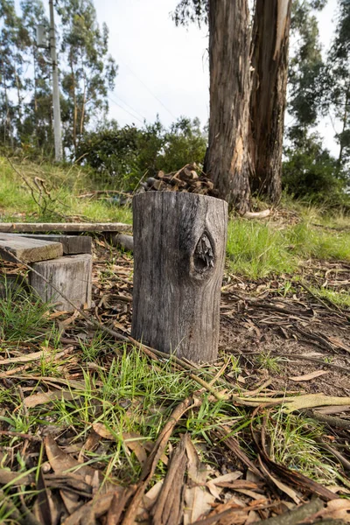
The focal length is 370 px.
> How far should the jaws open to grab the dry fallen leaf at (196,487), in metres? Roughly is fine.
0.04 m.
